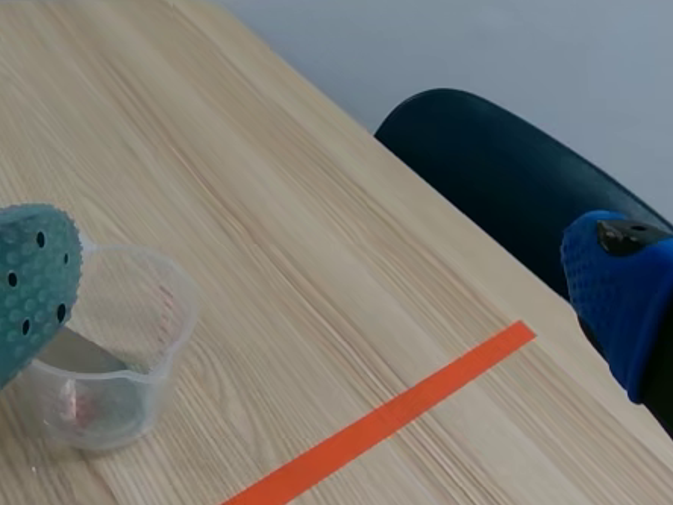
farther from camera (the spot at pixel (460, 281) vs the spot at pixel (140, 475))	The spot at pixel (460, 281)
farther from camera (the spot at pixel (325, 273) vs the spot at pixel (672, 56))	The spot at pixel (672, 56)
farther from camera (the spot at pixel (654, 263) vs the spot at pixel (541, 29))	The spot at pixel (541, 29)
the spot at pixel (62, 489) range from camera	33 centimeters
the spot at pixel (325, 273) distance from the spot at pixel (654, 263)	42 centimeters
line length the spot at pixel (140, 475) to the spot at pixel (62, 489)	4 centimeters
